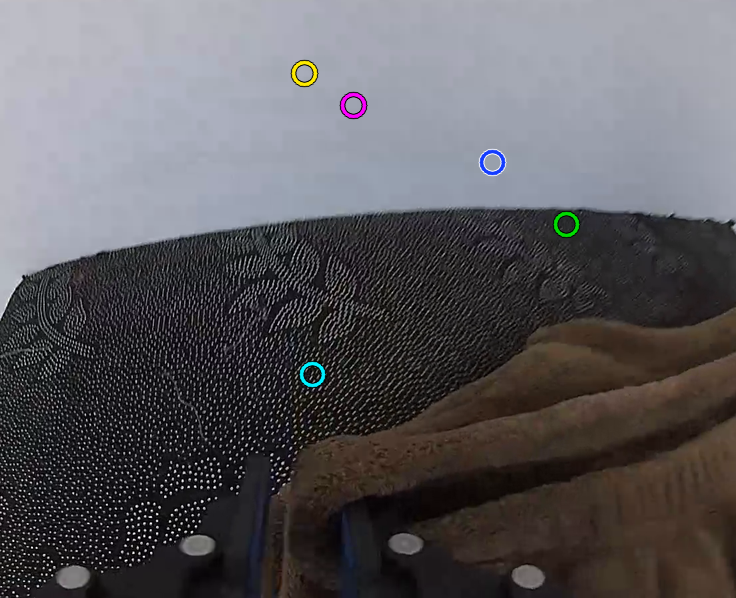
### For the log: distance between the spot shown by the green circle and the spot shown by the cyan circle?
roughly 22.8 cm

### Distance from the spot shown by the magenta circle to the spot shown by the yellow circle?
That's roughly 3.8 cm.

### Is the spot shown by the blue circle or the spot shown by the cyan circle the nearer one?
The spot shown by the cyan circle, it seems.

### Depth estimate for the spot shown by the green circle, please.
About 28.9 cm.

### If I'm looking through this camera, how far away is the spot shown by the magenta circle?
The spot shown by the magenta circle sits about 25.2 cm away.

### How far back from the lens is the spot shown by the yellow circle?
23.2 cm or so.

